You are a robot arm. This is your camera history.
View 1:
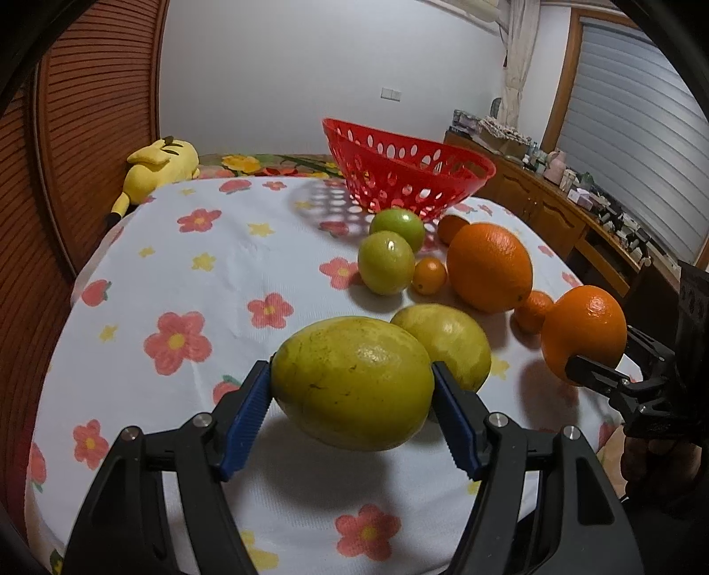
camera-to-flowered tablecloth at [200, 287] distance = 19.9cm
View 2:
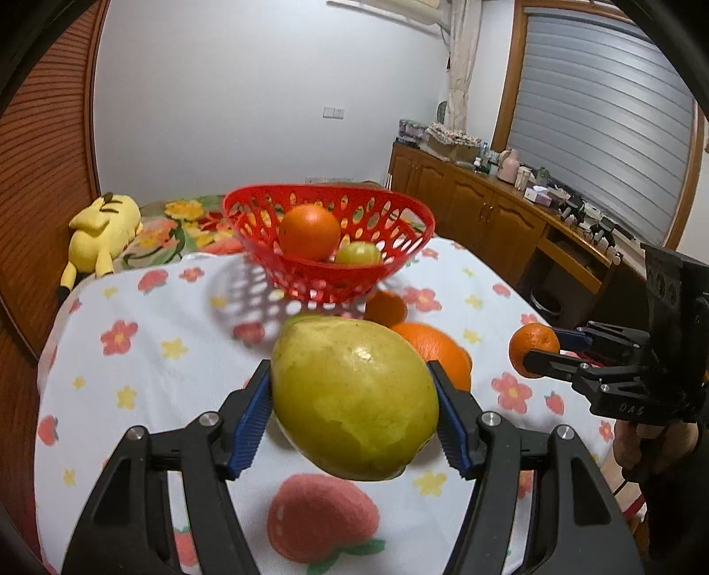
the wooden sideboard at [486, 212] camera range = 143.5cm
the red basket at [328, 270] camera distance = 22.8cm
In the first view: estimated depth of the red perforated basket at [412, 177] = 25.8cm
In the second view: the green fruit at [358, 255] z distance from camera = 31.1cm
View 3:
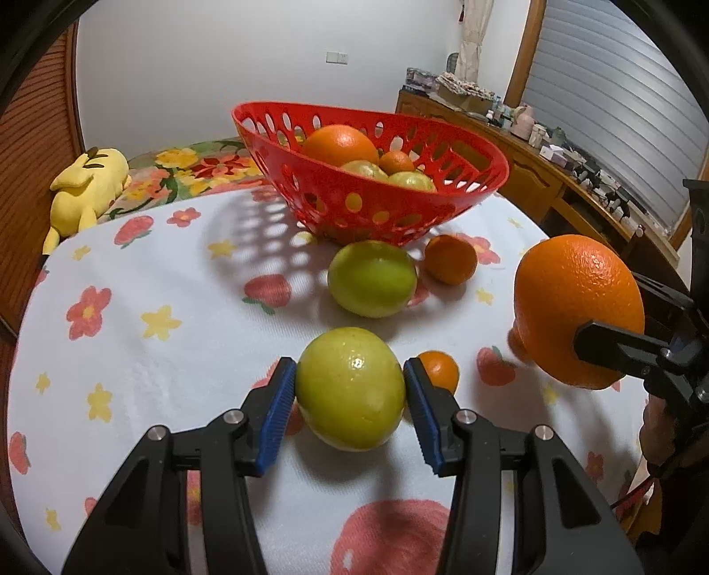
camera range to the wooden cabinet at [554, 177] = 97.7cm
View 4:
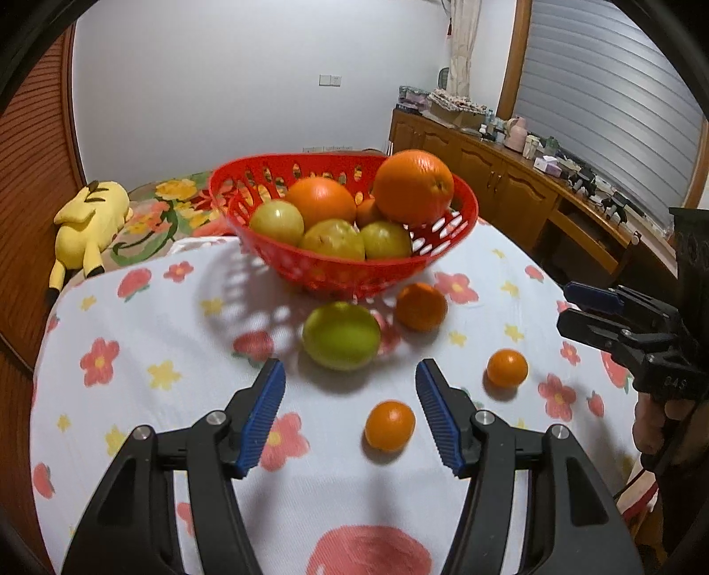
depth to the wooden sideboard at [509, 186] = 122.7cm
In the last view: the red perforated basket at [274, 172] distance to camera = 28.8cm
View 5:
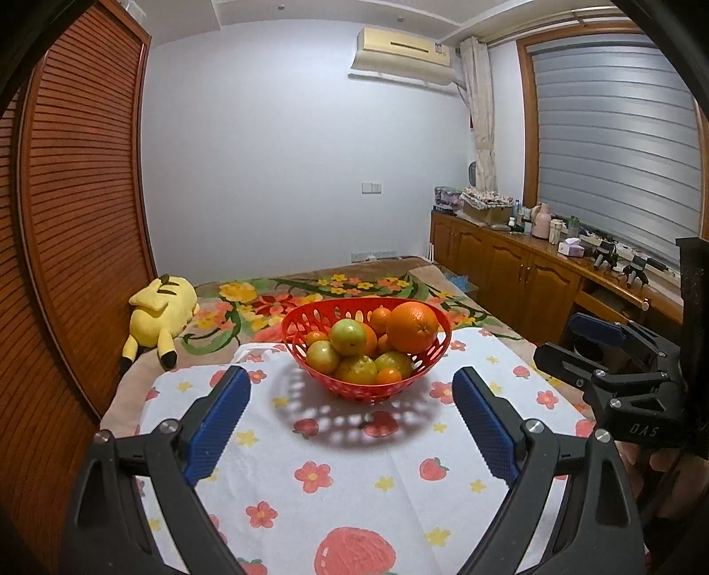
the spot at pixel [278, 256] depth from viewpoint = 216.6cm
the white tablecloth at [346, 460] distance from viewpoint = 28.6cm
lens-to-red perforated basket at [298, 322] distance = 43.7cm
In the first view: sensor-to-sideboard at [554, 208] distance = 116.5cm
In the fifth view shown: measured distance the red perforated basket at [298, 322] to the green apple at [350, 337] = 11.6cm
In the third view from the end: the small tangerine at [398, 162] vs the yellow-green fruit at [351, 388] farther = the small tangerine
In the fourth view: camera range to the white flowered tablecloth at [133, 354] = 17.7cm
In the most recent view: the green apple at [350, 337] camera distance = 35.7cm
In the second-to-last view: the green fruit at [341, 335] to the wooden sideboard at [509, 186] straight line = 149.5cm
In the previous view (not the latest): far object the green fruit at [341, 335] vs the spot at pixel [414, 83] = the spot at pixel [414, 83]
